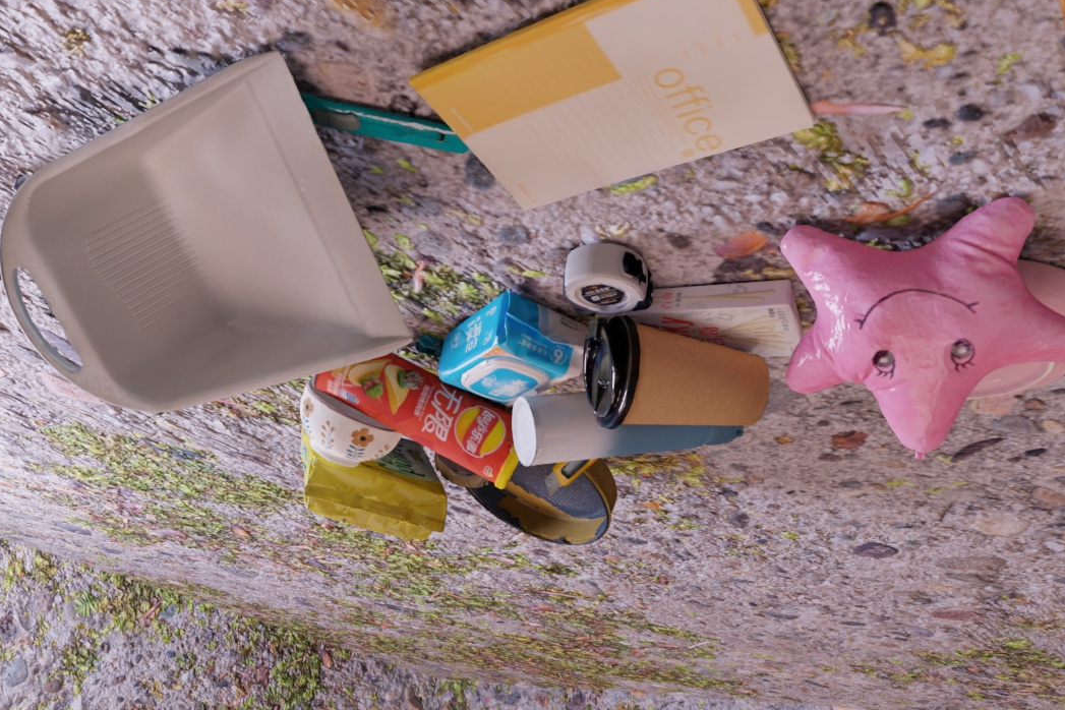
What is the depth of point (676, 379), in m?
0.716
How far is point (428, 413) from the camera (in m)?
0.885
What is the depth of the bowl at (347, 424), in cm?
96.9
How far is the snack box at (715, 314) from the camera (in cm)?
78.2
